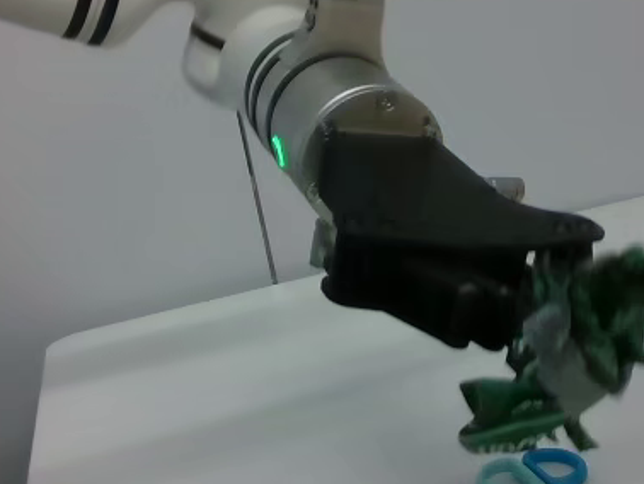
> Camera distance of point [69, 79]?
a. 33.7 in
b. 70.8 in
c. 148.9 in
a.
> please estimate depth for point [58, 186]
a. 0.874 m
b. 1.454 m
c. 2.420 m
a.
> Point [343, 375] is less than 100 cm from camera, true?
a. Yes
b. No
a.
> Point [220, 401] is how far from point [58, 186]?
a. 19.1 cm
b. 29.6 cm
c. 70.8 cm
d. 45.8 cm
b.
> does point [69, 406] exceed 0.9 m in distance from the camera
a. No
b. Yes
a.
